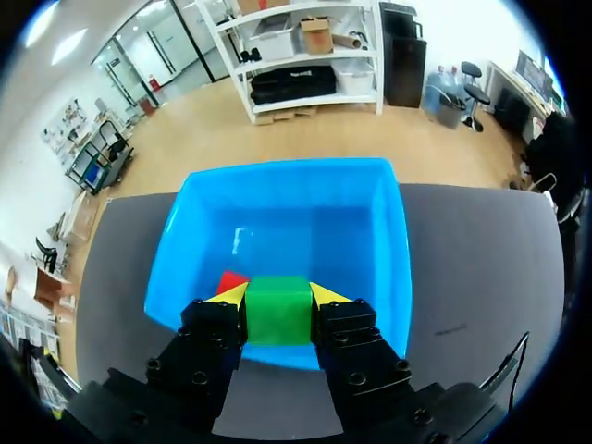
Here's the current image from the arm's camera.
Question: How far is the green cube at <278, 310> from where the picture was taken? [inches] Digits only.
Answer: 3.5

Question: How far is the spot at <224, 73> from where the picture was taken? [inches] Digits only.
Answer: 93.7

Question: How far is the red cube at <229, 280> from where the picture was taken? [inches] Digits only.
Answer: 7.1

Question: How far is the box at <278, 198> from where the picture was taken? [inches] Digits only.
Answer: 8.8

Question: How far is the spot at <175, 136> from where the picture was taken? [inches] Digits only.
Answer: 75.8

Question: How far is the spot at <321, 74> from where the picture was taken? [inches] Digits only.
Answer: 49.8

